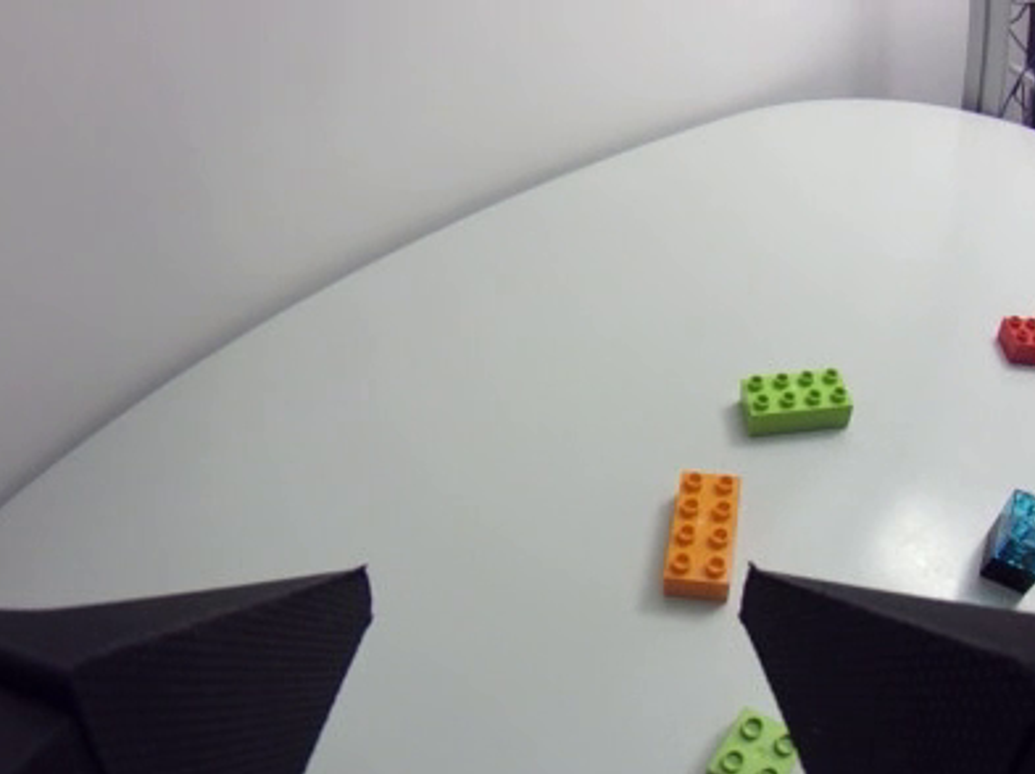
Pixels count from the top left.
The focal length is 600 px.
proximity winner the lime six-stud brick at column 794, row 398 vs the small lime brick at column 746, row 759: The small lime brick.
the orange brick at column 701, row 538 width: 3.1 cm.
